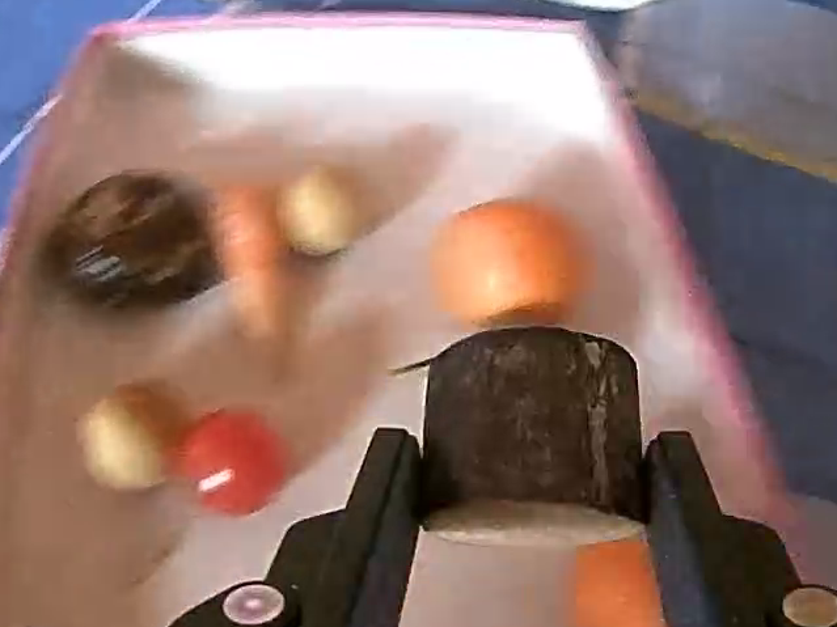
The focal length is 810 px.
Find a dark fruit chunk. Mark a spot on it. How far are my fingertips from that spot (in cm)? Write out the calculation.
Where the fingertips would meet: pixel (526, 448), depth: about 13.1 cm
Dark fruit chunk: pixel (532, 424), depth: about 11.0 cm
Forward = object depth - fingertip depth = 11.0 - 13.1 = -2.1 cm
Right of the fingertips: about 0.1 cm
Down from the fingertips: about -0.9 cm
Distance = sqrt(forward^2 + right^2 + down^2) = sqrt((-2.1)^2 + 0.1^2 + (-0.9)^2) = 2.3 cm
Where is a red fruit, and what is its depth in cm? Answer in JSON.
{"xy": [231, 464], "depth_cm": 16.8}
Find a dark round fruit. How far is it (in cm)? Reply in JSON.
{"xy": [130, 238], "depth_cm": 20.4}
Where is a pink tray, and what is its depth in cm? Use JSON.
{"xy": [353, 42], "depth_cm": 29.1}
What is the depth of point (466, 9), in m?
0.358
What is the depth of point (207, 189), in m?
0.253
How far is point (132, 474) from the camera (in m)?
0.166
